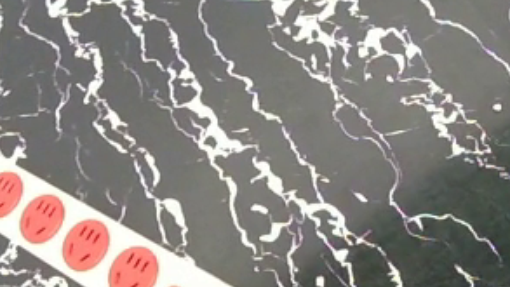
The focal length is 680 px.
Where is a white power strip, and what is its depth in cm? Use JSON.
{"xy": [94, 251], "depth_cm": 43.9}
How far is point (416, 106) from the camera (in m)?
0.44
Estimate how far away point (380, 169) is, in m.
0.43
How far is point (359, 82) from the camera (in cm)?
45.9
